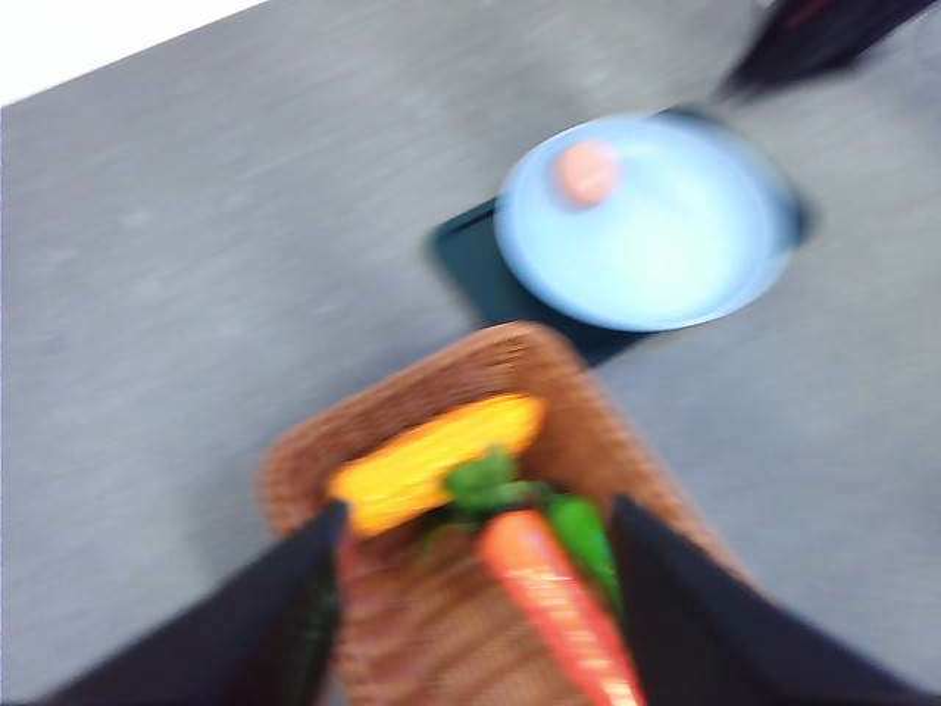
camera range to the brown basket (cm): 39
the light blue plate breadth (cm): 24
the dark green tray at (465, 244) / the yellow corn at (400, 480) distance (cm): 22
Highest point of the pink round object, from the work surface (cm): 2
